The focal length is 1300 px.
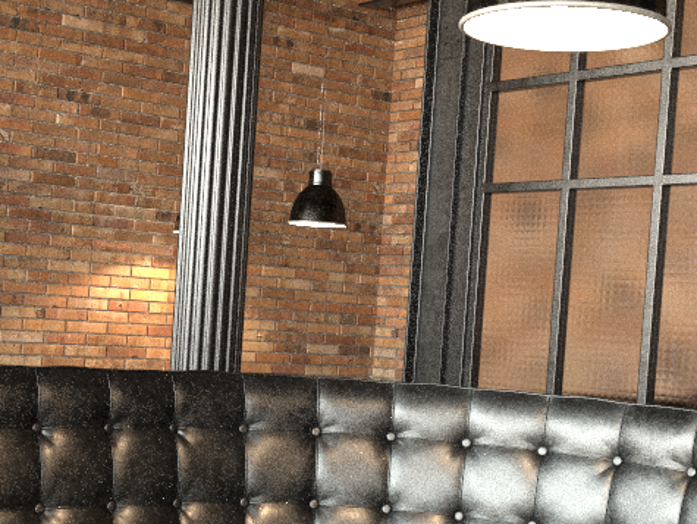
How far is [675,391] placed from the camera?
3407mm

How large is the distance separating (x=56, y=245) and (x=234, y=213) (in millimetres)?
4299

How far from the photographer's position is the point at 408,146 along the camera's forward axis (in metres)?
9.19

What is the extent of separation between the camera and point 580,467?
2971 millimetres

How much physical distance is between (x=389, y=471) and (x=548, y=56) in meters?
1.39

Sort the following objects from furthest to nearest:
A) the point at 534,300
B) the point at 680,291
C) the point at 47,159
1. the point at 47,159
2. the point at 534,300
3. the point at 680,291

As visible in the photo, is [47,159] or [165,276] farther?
[165,276]

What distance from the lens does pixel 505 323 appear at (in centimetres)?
387

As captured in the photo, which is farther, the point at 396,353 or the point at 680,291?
the point at 396,353

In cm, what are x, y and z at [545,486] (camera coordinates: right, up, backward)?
(45, -52, -300)

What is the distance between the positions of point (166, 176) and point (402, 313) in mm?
1993

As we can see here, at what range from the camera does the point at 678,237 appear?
3443 mm

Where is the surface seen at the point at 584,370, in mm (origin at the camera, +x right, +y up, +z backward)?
(650, -302, -3635)

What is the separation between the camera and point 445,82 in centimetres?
414

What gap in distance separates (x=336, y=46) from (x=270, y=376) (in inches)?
243

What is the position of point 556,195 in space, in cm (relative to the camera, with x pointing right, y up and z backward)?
(59, 18, -376)

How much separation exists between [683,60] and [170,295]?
204 inches

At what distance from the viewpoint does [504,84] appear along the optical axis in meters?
3.93

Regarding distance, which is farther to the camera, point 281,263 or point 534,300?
point 281,263

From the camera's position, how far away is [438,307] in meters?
4.08

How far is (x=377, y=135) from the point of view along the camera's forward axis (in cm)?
930

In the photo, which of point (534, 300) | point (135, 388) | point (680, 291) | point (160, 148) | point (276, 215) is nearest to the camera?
point (135, 388)

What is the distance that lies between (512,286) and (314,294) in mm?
5136
